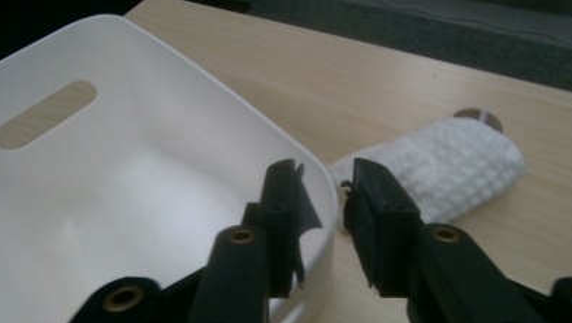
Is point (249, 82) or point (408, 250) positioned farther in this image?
point (249, 82)

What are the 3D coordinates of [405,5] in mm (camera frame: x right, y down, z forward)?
(569, -742, 1488)

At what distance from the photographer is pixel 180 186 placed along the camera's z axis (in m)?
0.306

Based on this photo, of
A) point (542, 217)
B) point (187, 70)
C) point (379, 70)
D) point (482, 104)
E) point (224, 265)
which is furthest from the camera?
point (379, 70)

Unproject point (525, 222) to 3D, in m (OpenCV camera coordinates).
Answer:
(0.203, 0.052, 0.260)

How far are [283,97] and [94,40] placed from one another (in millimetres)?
191

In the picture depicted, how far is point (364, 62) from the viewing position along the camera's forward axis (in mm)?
388

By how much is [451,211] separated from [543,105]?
177 millimetres

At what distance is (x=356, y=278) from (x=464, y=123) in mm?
162

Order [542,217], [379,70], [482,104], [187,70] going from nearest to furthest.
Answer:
[187,70] < [542,217] < [482,104] < [379,70]

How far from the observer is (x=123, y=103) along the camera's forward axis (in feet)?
0.946

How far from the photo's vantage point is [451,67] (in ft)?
1.194

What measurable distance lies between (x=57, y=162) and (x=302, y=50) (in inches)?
11.62

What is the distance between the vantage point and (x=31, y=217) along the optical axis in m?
0.283

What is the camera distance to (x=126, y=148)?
12.16 inches

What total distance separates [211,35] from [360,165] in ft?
1.388

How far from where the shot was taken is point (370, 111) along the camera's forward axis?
34.5 cm

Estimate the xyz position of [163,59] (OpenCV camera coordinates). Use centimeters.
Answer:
(-9.3, -7.8, 24.3)

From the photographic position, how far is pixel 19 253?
27.0 cm

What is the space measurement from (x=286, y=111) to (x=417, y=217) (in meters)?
0.298

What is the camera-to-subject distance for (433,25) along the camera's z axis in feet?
4.528

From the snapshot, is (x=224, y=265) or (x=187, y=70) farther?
(x=187, y=70)
